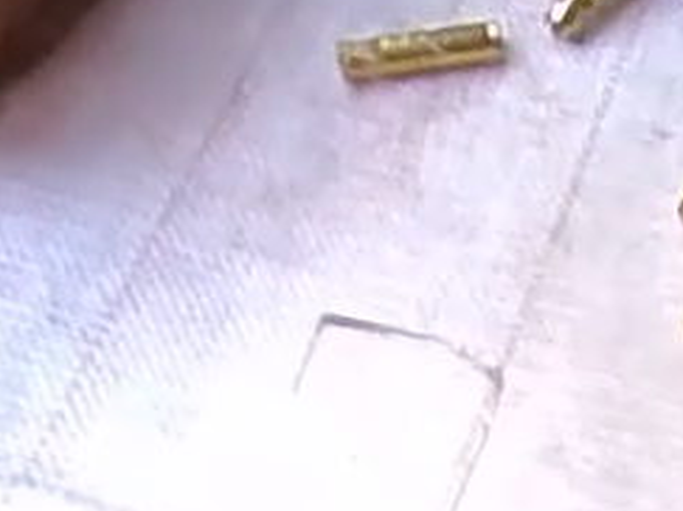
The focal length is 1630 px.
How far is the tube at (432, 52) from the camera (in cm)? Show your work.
Edge pixels: (337, 62), (504, 39)
Physical span ≈ 4.1 cm
Span in pixels = sqrt((504 - 337)^2 + (62 - 39)^2) = 169 px
Depth = focal length * physical span / span in pixels = 1630 * 4.1 / 169 = 39.5 cm
